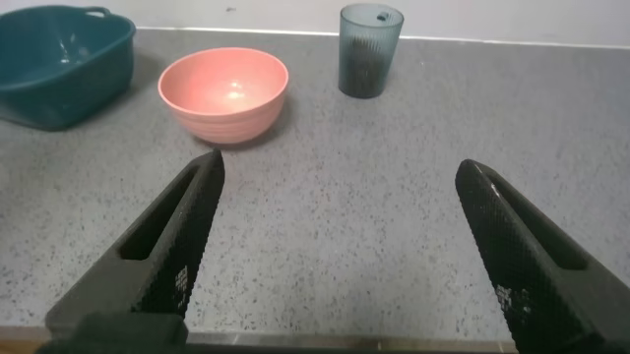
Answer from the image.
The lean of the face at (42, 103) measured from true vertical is 24 degrees.
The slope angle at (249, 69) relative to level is 70 degrees.
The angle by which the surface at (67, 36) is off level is 69 degrees.
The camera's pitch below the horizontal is 46 degrees.
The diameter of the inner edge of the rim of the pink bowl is 13.7 cm.
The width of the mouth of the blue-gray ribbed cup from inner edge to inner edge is 7.9 cm.
